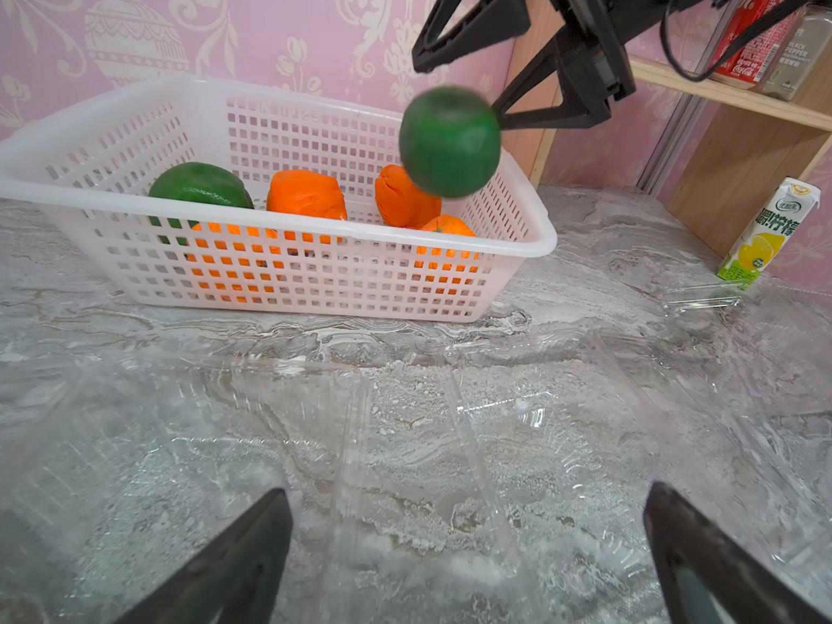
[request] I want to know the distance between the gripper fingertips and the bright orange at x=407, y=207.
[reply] About 33.2 cm
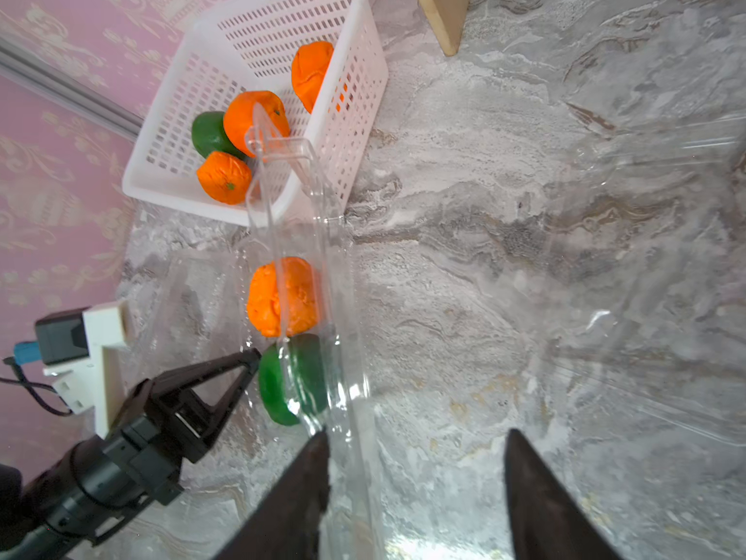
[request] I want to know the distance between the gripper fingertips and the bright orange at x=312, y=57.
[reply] About 40.7 cm
